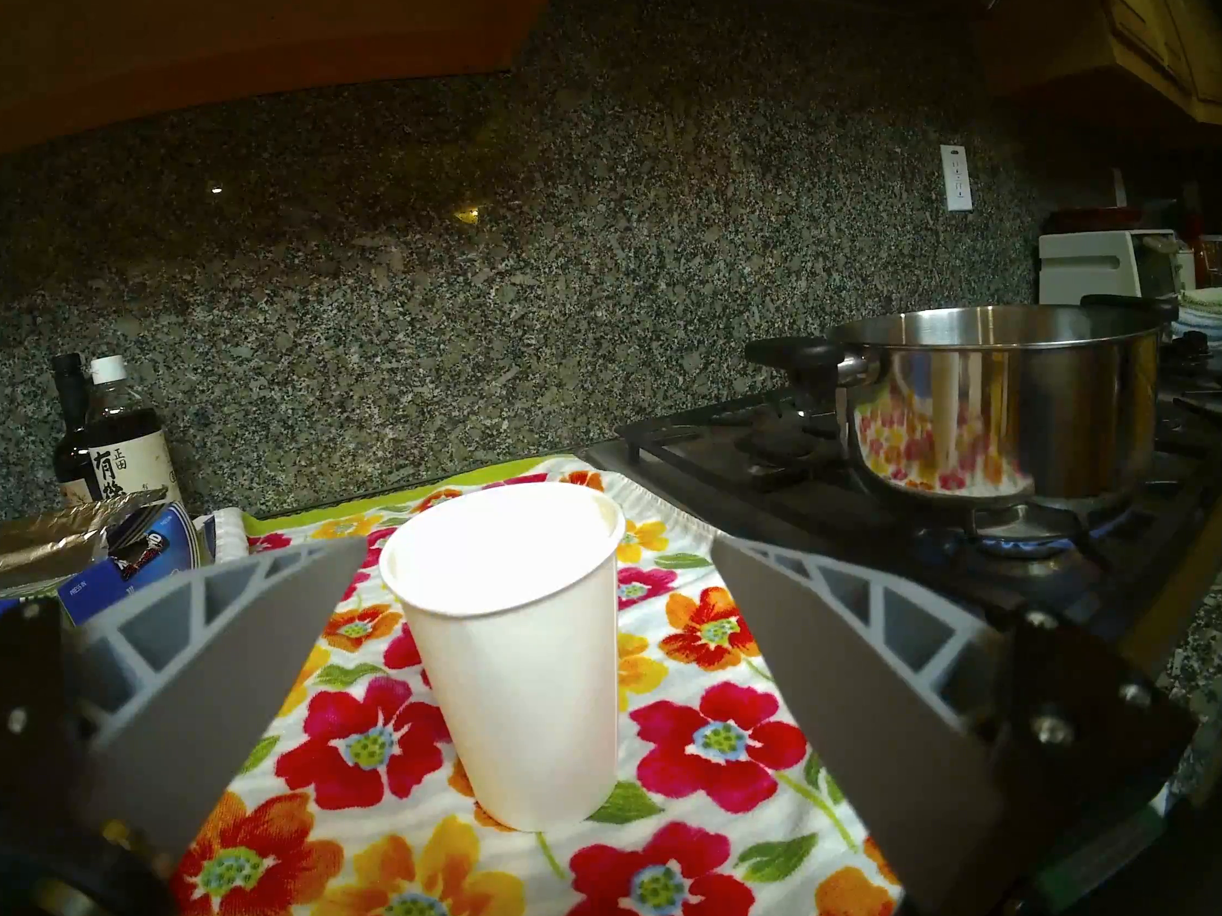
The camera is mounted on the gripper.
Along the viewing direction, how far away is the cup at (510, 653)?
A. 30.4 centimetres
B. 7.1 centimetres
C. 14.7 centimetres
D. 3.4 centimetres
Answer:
C
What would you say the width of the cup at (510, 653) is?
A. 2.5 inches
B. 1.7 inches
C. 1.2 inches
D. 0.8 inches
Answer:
A
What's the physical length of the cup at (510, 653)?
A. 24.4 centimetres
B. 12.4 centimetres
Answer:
B
